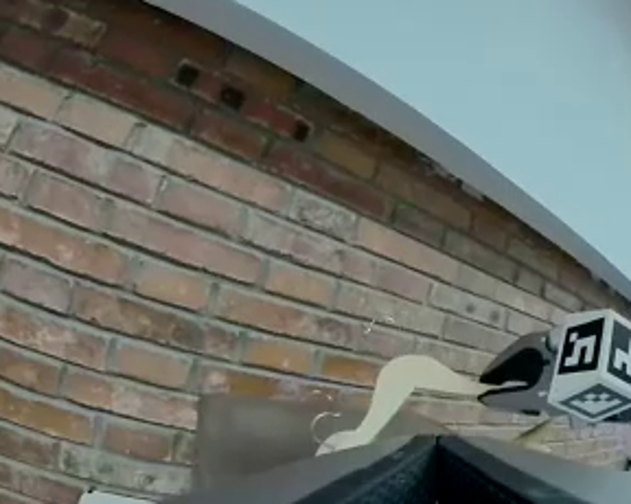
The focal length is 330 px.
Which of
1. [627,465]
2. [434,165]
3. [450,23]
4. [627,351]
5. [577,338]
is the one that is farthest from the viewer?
[627,465]

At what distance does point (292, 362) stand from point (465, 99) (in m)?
0.514

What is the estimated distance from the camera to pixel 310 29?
15.94 inches

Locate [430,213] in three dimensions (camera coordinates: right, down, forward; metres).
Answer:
(0.219, -0.078, 0.618)

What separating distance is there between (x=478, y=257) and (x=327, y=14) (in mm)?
537

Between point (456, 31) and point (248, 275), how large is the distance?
0.527 meters

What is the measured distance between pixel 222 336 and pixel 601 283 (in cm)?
111.8

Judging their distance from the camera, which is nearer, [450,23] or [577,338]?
[577,338]

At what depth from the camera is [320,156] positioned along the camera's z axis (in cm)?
55.6

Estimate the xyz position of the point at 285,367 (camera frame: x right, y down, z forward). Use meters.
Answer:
(-0.053, 0.182, 0.529)

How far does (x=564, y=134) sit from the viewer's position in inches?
22.32

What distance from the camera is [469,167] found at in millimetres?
536

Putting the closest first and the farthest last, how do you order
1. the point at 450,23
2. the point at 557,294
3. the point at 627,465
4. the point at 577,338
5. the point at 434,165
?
the point at 577,338 < the point at 450,23 < the point at 434,165 < the point at 557,294 < the point at 627,465

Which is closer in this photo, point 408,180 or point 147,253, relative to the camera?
point 147,253

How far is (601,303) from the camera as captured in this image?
81.9cm

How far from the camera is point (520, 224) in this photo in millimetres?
695

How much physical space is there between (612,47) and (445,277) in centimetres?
96.2

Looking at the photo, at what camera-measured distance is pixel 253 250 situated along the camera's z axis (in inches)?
20.58

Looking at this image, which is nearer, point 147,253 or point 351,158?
point 147,253

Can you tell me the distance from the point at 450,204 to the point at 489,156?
155 mm

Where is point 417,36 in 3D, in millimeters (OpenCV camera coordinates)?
(136, -341, 455)

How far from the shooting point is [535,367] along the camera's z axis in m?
0.300

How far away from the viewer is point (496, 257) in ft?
2.195
